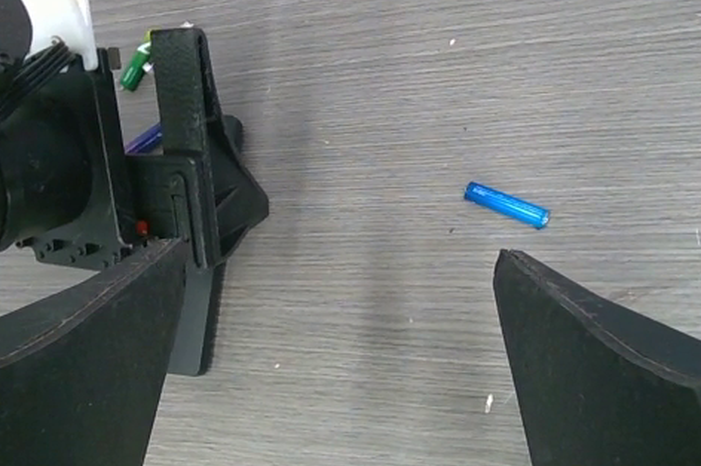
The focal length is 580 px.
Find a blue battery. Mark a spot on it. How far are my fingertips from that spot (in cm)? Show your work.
Where the fingertips would meet: at (337, 261), depth ≈ 14.9 cm
Blue battery: at (486, 198), depth ≈ 29.5 cm
Forward = object depth - fingertip depth = 29.5 - 14.9 = 14.6 cm
Right of the fingertips ≈ 7.3 cm
Down from the fingertips ≈ -1.4 cm
Straight-line distance = √(forward² + right² + down²) = √(14.6² + 7.3² + (-1.4)²) = 16.4 cm
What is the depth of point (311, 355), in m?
0.307
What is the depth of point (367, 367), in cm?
29.7
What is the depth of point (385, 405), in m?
0.290
